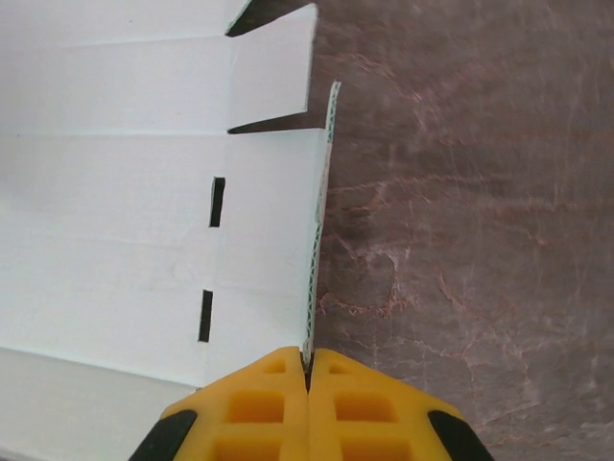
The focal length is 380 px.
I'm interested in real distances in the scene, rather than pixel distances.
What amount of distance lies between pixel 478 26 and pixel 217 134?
13.0 centimetres

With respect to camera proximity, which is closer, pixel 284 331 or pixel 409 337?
pixel 284 331

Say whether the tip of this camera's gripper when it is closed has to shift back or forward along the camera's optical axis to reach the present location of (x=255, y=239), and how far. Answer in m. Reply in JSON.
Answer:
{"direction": "forward", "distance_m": 0.062}

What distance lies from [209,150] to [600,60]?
180mm

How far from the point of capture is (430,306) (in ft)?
0.566

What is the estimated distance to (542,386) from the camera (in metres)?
0.168

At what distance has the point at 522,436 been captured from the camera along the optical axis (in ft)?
0.554

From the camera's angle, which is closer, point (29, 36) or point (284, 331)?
point (284, 331)

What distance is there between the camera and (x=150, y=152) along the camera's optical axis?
6.66 inches

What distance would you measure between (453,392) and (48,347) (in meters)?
0.188

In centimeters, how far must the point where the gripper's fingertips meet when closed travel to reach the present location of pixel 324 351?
0.9

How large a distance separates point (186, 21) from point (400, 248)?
0.143 m

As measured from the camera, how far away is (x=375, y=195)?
175mm

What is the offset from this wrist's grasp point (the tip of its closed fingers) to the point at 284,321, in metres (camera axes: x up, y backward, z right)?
(-0.002, -0.057, -0.011)

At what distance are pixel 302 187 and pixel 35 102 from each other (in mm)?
145

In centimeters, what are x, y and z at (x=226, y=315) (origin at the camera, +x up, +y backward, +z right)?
(-3.7, -15.6, -3.5)

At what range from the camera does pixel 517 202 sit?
0.558 feet

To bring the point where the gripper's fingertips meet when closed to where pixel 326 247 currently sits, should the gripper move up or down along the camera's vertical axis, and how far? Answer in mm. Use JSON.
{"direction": "up", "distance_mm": 26}

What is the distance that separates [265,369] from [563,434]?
0.540 feet

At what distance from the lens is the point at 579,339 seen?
6.59 inches

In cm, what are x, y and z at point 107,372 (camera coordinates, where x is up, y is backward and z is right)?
(-6.4, -16.5, -9.0)

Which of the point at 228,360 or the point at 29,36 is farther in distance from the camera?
the point at 29,36

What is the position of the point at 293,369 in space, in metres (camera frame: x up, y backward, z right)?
(-0.030, -0.079, -0.004)

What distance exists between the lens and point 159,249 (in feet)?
0.540

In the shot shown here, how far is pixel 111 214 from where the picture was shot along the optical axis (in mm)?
171
